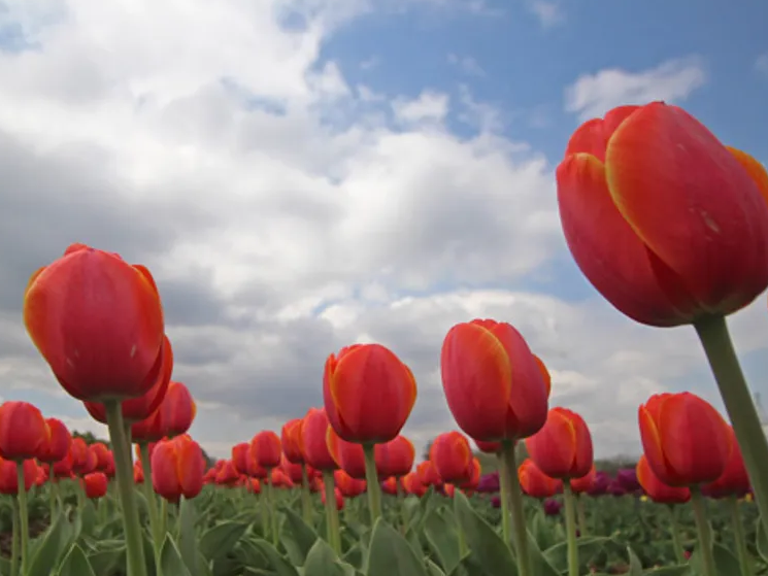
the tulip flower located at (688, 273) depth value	236mm.
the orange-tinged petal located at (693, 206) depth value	237mm.
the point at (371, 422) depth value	523mm.
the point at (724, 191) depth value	236mm.
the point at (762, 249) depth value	235mm.
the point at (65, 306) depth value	309mm.
